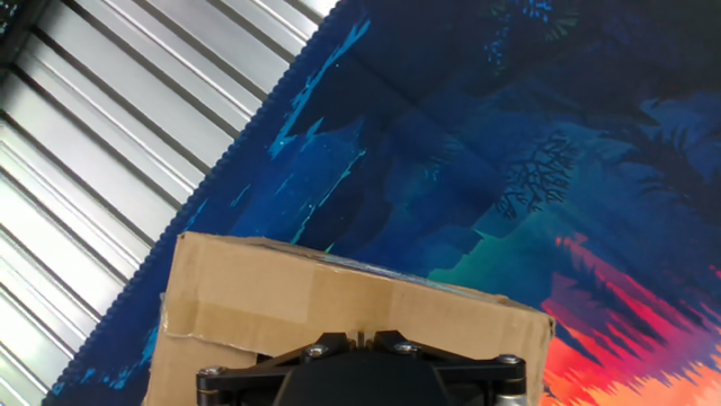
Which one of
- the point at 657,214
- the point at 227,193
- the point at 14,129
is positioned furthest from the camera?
the point at 14,129

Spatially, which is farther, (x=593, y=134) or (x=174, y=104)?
(x=174, y=104)

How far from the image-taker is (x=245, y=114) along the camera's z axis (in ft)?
1.42

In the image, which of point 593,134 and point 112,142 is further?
point 112,142

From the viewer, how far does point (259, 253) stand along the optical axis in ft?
0.91

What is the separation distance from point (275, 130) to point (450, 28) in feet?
0.54

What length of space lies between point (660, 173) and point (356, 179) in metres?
0.23

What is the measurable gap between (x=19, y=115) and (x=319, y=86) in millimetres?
279

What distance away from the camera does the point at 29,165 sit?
1.504 feet

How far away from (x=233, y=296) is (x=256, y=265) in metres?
0.02

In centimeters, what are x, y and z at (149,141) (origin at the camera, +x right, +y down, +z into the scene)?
(-18.7, -6.0, 44.4)

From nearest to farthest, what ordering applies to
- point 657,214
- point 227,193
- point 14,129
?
1. point 657,214
2. point 227,193
3. point 14,129

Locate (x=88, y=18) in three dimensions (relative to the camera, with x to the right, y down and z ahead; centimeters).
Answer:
(-24.8, -17.2, 45.8)

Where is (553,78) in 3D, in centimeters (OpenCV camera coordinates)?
(14.8, -10.3, 39.9)

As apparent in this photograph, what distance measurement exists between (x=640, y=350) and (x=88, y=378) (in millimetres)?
450

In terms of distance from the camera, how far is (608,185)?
0.39 meters

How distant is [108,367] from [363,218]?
25.3 centimetres

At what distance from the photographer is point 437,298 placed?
9.60 inches

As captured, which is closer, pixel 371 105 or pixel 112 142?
pixel 371 105

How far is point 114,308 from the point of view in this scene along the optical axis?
439 millimetres

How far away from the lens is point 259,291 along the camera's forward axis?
0.885ft

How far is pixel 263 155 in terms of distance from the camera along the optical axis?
1.407 ft

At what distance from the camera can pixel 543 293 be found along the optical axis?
0.39 meters
